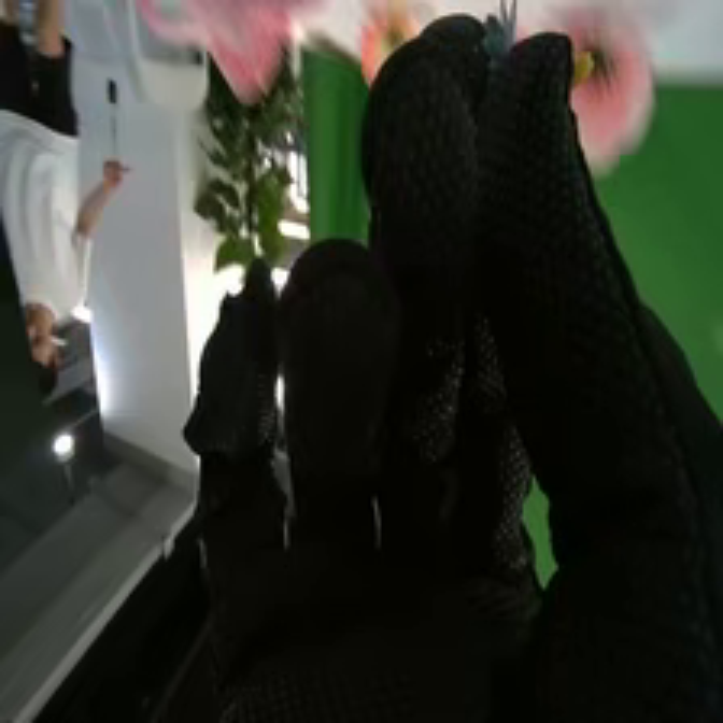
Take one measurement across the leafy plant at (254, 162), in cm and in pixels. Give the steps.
Real span ≈ 59.4 cm
Edges: (208, 158), (285, 166)
Apparent span = √((285 − 208)² + (166 − 158)²) = 77 px
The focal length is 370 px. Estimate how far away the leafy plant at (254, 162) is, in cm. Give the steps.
Distance = focal length × real span / apparent span = 370 × 59.4 / 77 = 285.4 cm
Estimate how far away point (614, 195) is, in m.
1.00
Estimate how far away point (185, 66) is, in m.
2.38
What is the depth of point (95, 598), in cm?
245.0
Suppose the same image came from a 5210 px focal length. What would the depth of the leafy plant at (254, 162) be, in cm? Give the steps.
Distance = focal length × real span / apparent span = 5210 × 59.4 / 77 = 4019.1 cm
